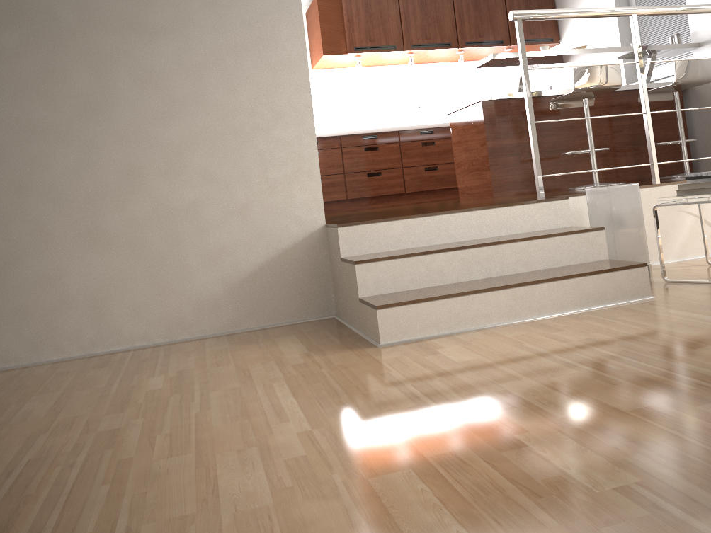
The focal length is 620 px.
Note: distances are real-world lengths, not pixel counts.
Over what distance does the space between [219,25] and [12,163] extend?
112cm

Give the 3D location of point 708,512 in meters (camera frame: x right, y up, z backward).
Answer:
(0.55, -0.38, -1.05)

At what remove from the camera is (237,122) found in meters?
2.91

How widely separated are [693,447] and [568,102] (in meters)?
3.74

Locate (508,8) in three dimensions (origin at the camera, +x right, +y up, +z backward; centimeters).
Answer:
(168, 280, -641)

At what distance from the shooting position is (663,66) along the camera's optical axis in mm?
5446

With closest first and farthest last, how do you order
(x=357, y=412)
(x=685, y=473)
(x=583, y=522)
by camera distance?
(x=583, y=522) < (x=685, y=473) < (x=357, y=412)

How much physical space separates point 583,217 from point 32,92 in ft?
9.32

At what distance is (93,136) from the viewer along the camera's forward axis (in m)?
2.76

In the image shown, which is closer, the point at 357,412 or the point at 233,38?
the point at 357,412

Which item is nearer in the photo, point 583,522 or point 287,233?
point 583,522

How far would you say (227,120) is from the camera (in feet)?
9.51

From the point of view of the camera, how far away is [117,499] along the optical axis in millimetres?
1350

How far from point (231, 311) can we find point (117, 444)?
1.33 meters

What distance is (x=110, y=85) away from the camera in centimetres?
276

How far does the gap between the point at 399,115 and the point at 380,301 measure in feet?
15.7

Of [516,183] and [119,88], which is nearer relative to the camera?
[119,88]

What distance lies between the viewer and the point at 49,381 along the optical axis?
244 cm

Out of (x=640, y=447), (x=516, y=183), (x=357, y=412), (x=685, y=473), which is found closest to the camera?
(x=685, y=473)

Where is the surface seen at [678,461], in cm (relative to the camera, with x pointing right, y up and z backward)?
(60, -36, -123)

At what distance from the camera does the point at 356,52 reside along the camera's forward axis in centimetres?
603

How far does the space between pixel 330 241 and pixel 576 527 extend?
2077mm

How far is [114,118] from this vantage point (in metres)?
2.77
